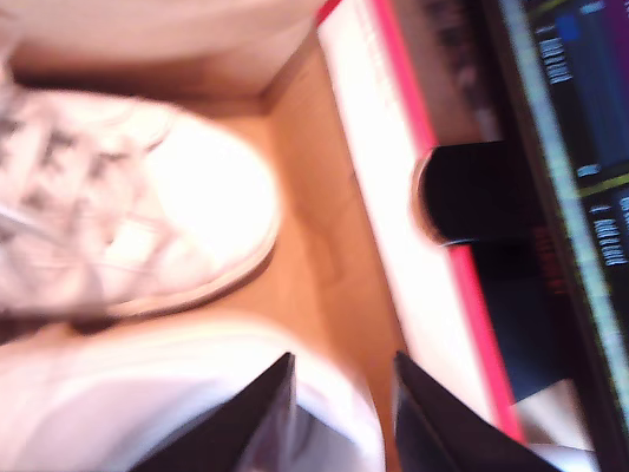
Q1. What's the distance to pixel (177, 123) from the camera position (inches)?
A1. 9.4 in

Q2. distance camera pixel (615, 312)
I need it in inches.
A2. 8.6 in

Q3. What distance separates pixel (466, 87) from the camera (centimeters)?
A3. 24.6 cm

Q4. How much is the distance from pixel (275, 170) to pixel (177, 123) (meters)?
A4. 0.074 m

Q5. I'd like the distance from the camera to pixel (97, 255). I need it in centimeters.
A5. 19.2 cm

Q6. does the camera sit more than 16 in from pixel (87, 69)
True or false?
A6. false

